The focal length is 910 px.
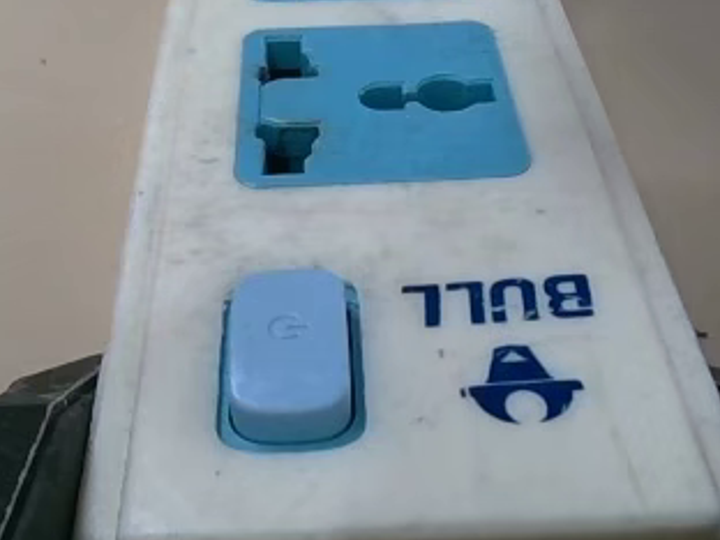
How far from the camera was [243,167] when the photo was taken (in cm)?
9.6

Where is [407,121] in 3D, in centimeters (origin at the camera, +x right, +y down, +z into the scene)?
(0.5, -1.6, 10.2)

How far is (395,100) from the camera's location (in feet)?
0.36

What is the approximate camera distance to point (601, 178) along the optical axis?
0.310 feet

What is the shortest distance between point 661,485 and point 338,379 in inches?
1.03

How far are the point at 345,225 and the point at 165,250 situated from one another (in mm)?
17

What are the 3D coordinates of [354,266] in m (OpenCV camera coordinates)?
(-0.001, 0.000, 0.085)

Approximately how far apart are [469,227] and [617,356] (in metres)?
0.02

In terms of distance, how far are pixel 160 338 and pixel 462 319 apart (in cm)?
2.7

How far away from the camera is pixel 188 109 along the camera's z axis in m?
0.11

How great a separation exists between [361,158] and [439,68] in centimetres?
2.1

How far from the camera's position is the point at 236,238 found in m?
0.09

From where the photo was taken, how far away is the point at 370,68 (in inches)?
4.37

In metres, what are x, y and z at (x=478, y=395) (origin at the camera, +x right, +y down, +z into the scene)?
(0.010, 0.010, 0.075)

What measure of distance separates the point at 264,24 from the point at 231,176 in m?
0.03

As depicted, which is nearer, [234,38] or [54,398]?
[54,398]

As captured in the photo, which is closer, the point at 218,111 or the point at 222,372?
the point at 222,372

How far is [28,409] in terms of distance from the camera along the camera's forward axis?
73 millimetres

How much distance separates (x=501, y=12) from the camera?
122mm

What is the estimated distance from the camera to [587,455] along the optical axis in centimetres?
7.2
